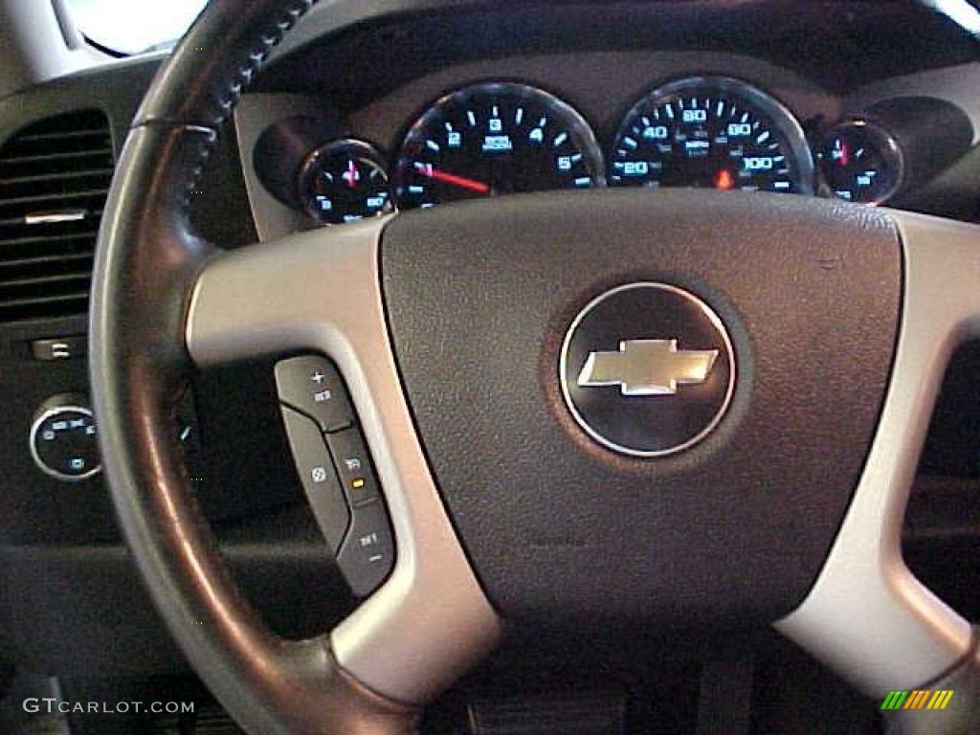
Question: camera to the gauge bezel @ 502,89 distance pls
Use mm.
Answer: ~1080 mm.

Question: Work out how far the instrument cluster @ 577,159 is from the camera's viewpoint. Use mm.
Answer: ~1086 mm.

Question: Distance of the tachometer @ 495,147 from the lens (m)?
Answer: ~1.078 m.

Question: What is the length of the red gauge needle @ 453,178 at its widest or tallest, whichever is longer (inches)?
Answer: ~1.5 in.

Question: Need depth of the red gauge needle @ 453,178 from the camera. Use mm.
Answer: ~1080 mm.

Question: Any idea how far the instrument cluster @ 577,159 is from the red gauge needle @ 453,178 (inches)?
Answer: ~2.4 in.

